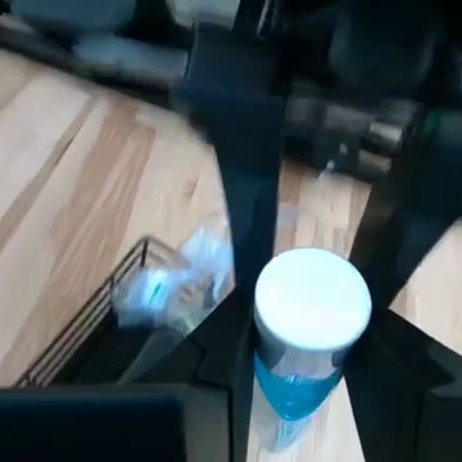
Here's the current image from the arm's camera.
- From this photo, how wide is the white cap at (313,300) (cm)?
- 2.2 cm
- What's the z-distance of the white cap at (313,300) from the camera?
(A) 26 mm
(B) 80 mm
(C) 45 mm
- B
